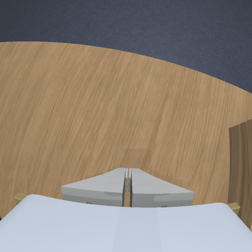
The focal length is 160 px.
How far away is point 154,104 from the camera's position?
22.1 cm

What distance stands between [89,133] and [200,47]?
120.0 cm

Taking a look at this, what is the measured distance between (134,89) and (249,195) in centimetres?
21.2

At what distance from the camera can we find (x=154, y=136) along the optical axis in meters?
0.21

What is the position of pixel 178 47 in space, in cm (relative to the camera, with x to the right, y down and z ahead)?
(39.0, -59.3, 104.5)

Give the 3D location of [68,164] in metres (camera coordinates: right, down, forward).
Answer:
(-0.085, 0.056, 0.217)

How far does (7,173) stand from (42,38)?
1501 mm

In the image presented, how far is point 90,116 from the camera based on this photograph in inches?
8.95

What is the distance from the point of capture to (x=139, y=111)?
221 mm

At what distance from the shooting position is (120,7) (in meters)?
1.20

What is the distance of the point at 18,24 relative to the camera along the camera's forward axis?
1.36 meters

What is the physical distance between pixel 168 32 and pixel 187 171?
1.23 m

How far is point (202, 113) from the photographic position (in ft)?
0.69

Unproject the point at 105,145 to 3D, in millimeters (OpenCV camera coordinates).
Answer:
(-29, 27, 217)

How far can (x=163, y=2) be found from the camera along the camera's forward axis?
1.17 meters

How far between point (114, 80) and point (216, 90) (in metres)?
0.16

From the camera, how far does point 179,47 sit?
1044 mm

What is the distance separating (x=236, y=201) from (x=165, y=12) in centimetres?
151.0
